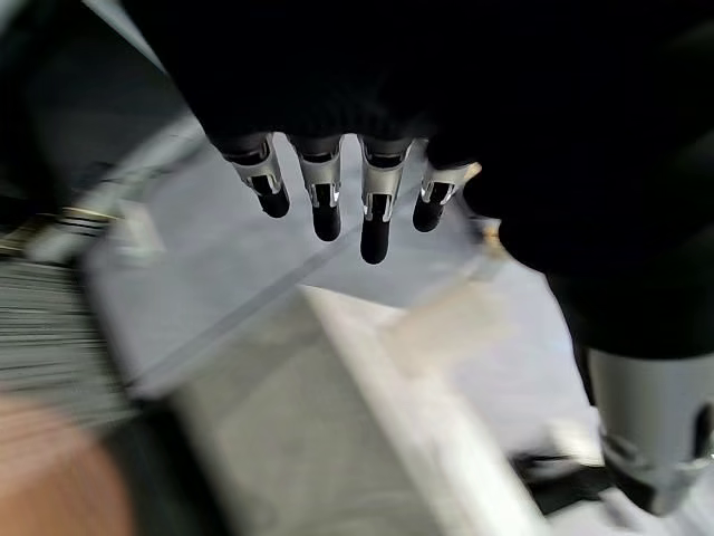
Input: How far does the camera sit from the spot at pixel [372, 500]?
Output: 27.2 centimeters
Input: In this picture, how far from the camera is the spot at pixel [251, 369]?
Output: 31.3 centimeters
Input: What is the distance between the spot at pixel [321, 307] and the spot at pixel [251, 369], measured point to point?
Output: 8.6 centimeters
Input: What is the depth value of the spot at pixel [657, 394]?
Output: 13.9 centimeters
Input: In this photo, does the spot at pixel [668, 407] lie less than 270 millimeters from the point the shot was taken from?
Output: yes
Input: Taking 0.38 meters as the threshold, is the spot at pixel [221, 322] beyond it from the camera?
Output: yes
